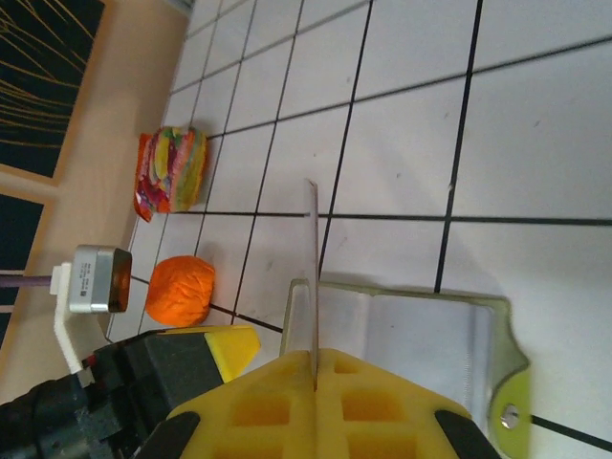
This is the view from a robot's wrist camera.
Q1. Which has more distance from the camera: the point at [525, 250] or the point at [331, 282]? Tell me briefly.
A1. The point at [331, 282], by depth.

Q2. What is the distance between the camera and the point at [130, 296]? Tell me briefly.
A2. The depth is 54.5 cm.

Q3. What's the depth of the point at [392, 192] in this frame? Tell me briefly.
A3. Somewhere near 27.1 cm.

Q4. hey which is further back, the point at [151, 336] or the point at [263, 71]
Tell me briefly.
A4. The point at [263, 71] is the farther one.

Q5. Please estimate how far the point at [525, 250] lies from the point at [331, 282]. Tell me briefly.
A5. Roughly 13.2 cm in a straight line.

